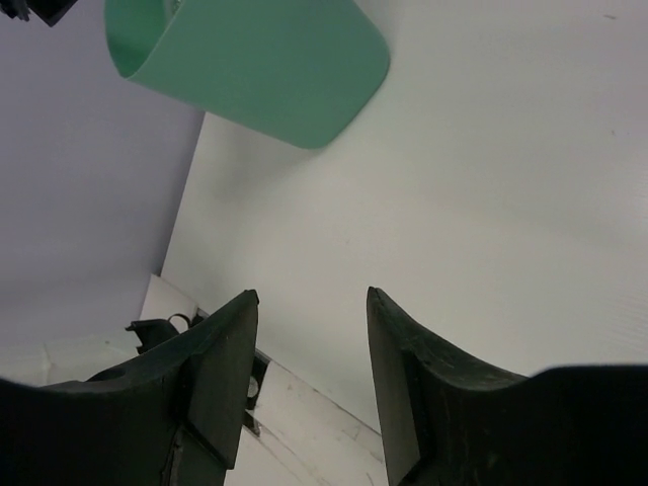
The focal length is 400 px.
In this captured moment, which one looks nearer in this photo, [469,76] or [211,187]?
[469,76]

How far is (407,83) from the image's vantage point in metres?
0.48

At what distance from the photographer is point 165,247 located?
2.684 ft

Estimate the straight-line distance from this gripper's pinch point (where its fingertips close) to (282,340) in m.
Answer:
0.42

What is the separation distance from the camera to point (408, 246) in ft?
1.47

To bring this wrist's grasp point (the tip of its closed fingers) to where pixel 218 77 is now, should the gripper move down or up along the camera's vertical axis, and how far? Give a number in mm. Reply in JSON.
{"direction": "up", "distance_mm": 184}

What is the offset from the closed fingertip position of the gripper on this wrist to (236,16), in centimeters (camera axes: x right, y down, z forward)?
(-7.3, -22.0, 19.8)

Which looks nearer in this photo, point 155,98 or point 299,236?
point 299,236

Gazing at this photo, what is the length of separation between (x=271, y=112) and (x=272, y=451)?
1.430 ft

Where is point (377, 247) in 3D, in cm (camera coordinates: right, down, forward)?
(6.1, 0.2, 47.5)

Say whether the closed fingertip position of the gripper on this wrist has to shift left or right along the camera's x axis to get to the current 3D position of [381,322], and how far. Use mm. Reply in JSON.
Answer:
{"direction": "right", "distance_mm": 21}

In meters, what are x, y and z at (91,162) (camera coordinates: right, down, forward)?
(-0.401, -0.143, 0.678)

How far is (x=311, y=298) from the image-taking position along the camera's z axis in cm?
53.0

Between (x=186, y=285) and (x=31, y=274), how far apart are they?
0.25 m

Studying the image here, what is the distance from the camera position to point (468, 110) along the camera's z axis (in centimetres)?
42.7

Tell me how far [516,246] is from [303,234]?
280 millimetres

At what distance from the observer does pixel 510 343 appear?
0.36 m

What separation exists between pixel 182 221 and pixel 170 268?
0.10m

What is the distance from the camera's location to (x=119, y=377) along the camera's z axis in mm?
72

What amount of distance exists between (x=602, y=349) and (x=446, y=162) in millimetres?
229

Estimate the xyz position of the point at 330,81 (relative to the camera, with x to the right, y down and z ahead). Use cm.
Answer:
(0.5, -18.7, 45.4)

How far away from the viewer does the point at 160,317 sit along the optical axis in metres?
0.77

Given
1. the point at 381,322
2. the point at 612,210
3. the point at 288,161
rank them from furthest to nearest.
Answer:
1. the point at 288,161
2. the point at 612,210
3. the point at 381,322

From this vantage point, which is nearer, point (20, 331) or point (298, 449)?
point (298, 449)

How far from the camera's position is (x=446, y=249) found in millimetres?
419

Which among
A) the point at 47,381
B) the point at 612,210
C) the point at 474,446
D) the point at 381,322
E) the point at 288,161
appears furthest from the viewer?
the point at 288,161

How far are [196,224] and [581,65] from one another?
2.025 ft
